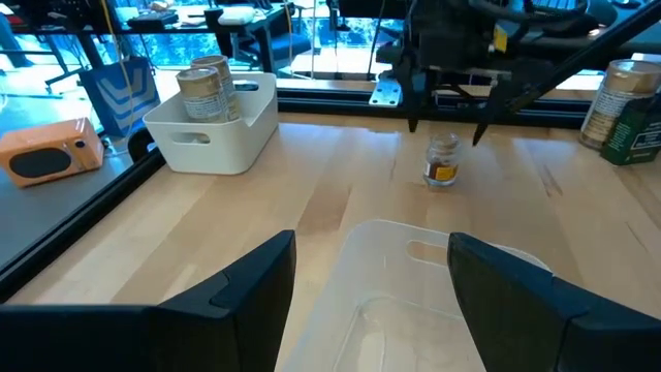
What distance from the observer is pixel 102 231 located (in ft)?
1.26

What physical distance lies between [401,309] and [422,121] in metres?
0.37

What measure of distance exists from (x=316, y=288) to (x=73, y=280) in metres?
0.24

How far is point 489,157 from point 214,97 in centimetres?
40.0

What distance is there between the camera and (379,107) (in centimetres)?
58.3

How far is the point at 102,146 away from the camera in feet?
7.75

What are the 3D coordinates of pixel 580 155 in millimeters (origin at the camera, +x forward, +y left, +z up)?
(461, -345, 48)

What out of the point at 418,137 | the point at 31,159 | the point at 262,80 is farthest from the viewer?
the point at 31,159

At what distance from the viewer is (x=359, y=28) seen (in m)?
1.01

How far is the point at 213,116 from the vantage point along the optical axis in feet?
1.60

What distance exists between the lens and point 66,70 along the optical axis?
3415 millimetres

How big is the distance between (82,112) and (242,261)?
12.267 feet

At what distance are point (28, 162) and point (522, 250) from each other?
8.775 feet

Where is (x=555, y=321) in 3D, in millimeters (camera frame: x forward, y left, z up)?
(60, -40, -24)

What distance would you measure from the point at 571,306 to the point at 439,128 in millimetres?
514

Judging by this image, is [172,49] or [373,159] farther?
[172,49]

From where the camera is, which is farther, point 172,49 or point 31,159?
point 172,49

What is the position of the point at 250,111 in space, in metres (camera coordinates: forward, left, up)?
(0.587, 0.146, 0.138)

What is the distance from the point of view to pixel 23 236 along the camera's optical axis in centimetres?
170.1

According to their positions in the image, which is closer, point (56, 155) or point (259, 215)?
point (259, 215)

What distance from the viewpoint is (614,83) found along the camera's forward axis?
0.42 meters

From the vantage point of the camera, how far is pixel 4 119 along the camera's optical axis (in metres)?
2.93

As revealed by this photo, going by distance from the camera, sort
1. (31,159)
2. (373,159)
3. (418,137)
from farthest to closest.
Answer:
(31,159)
(418,137)
(373,159)
